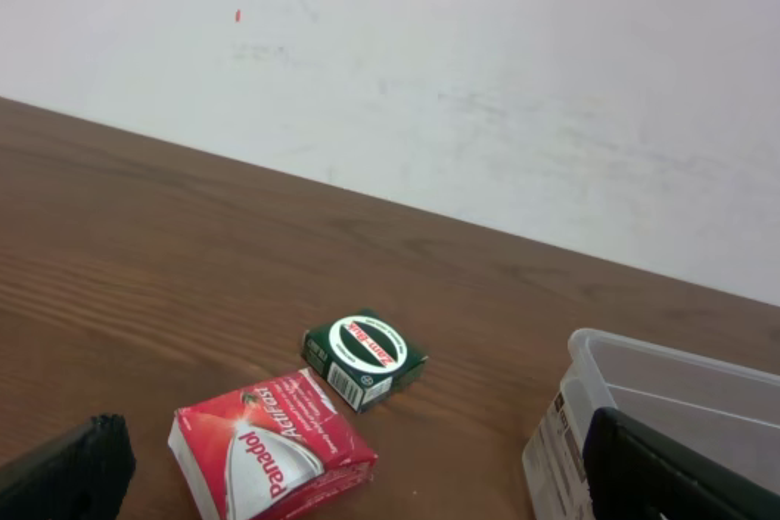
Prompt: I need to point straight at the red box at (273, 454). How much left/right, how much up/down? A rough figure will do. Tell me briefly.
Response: Jog 1 inch left and 4 inches down.

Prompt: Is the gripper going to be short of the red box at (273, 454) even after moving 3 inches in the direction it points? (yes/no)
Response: yes

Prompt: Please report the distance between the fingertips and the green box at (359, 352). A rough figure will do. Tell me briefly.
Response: Estimated at 9 inches.

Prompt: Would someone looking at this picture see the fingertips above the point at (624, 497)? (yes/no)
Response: Yes.

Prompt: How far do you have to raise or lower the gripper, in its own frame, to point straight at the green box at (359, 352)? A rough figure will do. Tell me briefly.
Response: Move the gripper 5 inches down.

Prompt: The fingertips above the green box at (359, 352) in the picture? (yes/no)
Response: No.

